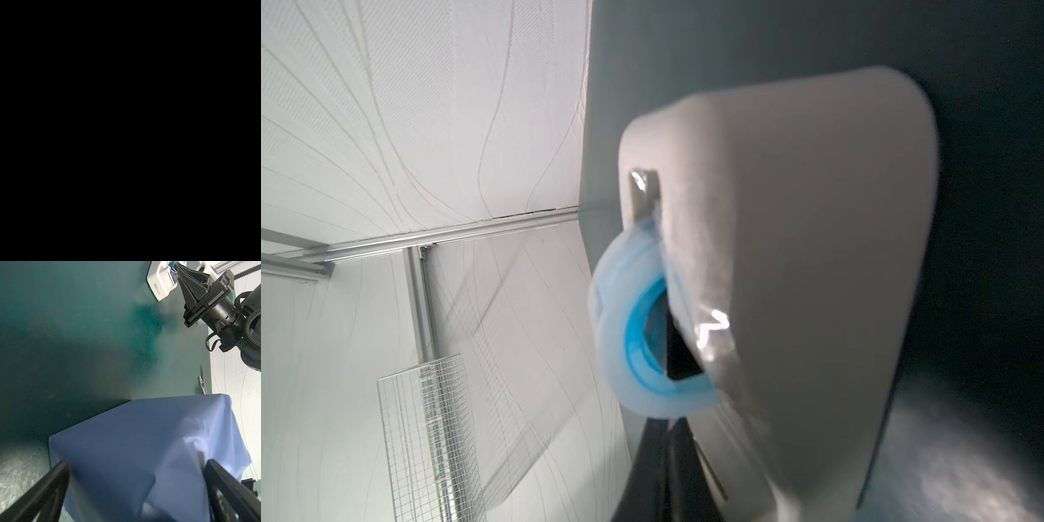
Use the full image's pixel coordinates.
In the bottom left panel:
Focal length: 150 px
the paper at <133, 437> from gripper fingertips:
2.0 cm
